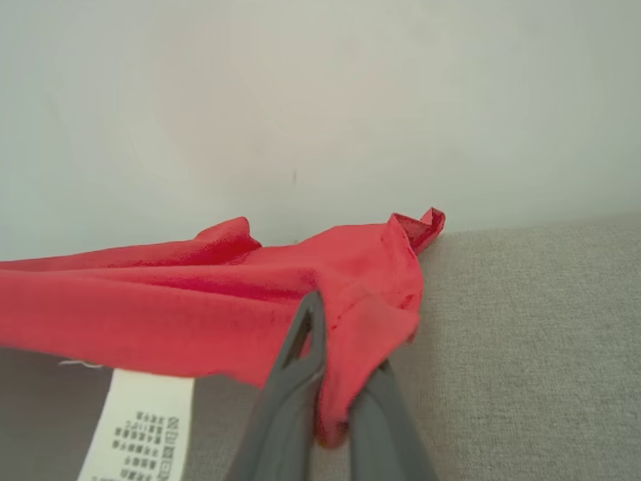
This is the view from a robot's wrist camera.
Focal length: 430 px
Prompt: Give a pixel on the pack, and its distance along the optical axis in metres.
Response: The camera can't see the pack from here.

